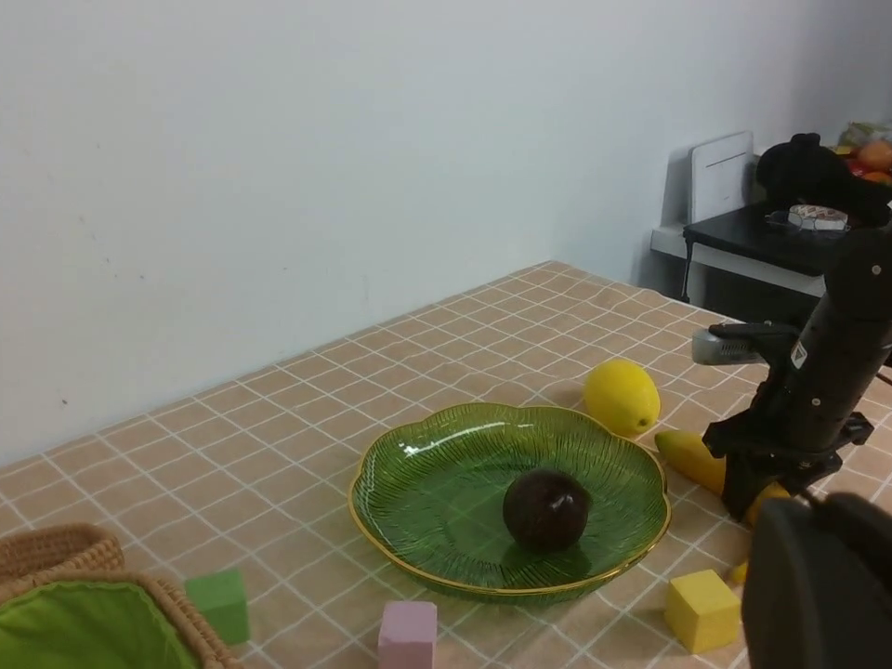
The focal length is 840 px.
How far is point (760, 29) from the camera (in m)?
1.36
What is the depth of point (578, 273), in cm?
115.3
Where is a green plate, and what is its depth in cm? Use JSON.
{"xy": [439, 467], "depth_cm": 69.6}
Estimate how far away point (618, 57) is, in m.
1.13
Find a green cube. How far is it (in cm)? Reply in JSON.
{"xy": [216, 593], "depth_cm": 52.0}
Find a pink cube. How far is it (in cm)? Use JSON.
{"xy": [410, 616], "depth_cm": 51.2}
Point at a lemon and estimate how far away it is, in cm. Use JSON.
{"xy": [621, 396], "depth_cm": 73.7}
